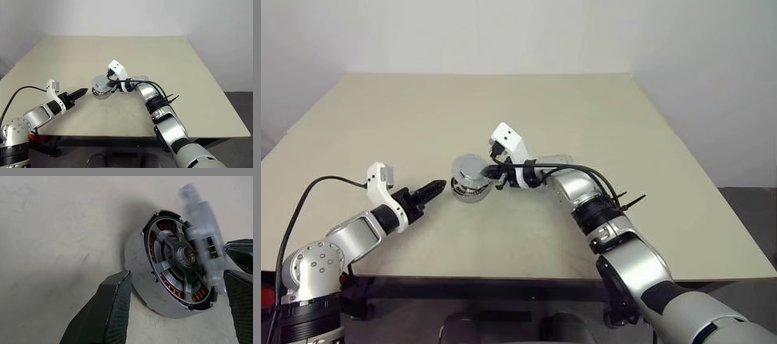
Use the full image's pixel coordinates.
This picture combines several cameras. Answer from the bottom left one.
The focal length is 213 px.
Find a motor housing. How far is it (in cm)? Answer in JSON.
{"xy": [142, 284], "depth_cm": 14.7}
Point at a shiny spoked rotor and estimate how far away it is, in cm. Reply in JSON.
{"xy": [172, 272], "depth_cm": 15.1}
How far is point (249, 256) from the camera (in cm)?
17.2
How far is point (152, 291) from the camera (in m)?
0.145
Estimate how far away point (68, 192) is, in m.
0.155
